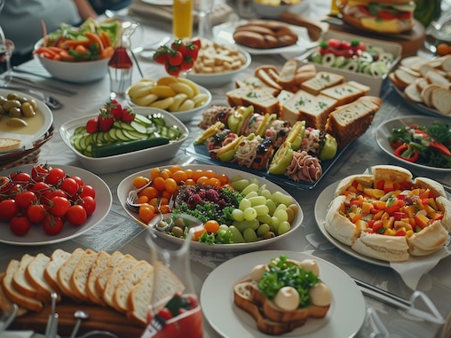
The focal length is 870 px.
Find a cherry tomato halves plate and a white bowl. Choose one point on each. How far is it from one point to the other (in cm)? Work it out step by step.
Cherry tomato halves plate: at (37, 230), depth ≈ 145.4 cm
White bowl: at (129, 156), depth ≈ 164.2 cm
Difference across the image ≈ 18.0 cm
Depth difference = 164.2 - 145.4 = 18.8 cm
Distance = sqrt(difference across the image^2 + depth difference^2) = sqrt(18.0^2 + 18.8^2) = 26.0 cm
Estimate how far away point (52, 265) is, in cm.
133.1
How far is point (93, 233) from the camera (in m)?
1.49
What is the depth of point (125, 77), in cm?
195.5
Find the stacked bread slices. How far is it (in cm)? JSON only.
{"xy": [68, 284], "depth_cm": 130.5}
